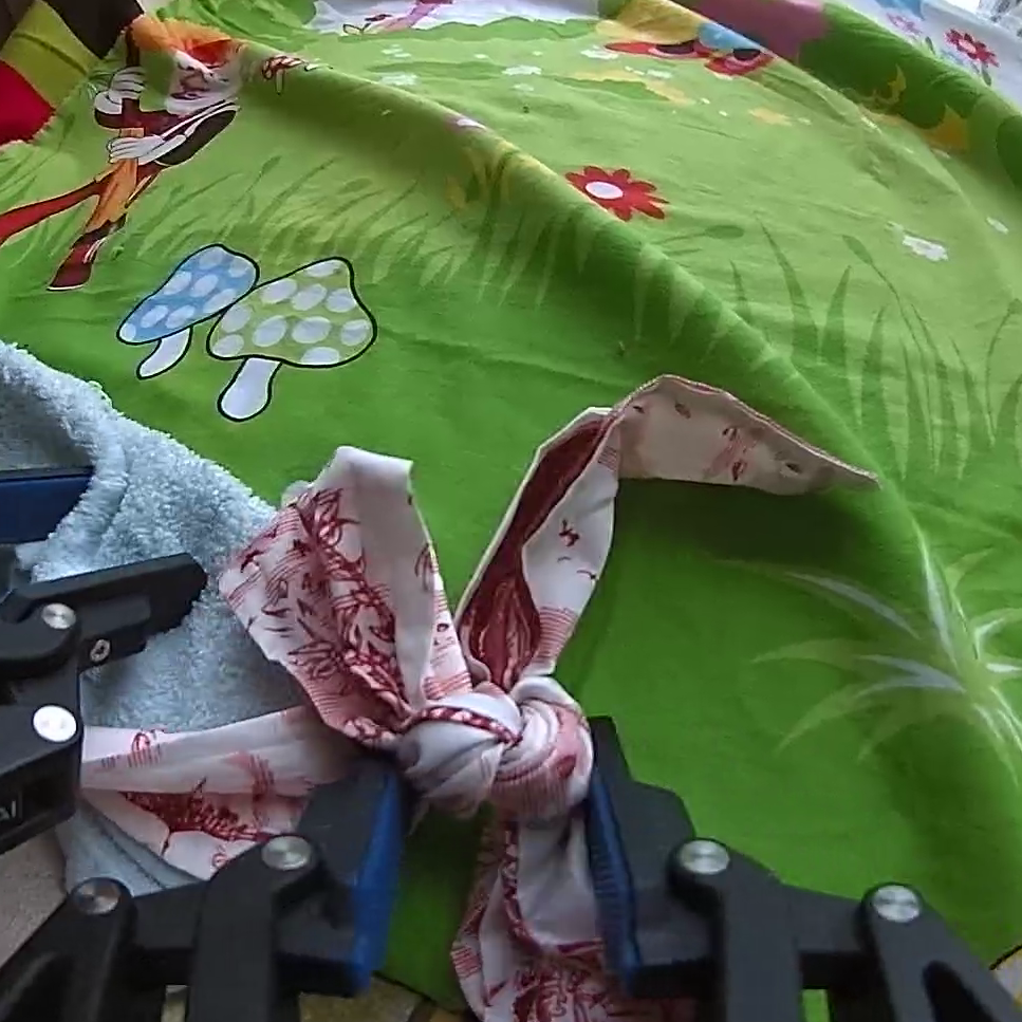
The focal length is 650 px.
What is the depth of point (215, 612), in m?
0.133
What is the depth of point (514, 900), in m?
0.098
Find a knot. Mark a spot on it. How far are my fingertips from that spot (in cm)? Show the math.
Where the fingertips would meet: pixel (503, 743), depth ≈ 12.9 cm
Knot: pixel (516, 751), depth ≈ 9.6 cm
Forward = object depth - fingertip depth = 9.6 - 12.9 = -3.3 cm
Right of the fingertips ≈ 0.2 cm
Down from the fingertips ≈ -0.8 cm
Distance = sqrt(forward^2 + right^2 + down^2) = sqrt((-3.3)^2 + 0.2^2 + (-0.8)^2) = 3.4 cm
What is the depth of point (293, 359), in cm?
17.3
